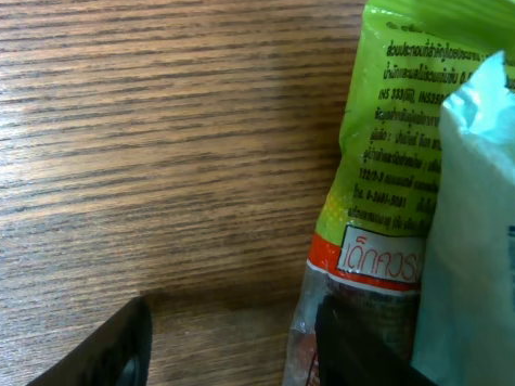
Input: If the green plastic packet at pixel column 432, row 35 slid straight toward the gripper, which way would it move across this image, right or left?
(A) right
(B) left
Output: B
Input: Nudging the pale mint wipes packet at pixel column 499, row 337 so it sits further from the image's vertical centre line means moving it which way, left or right?
(A) right
(B) left
Output: A
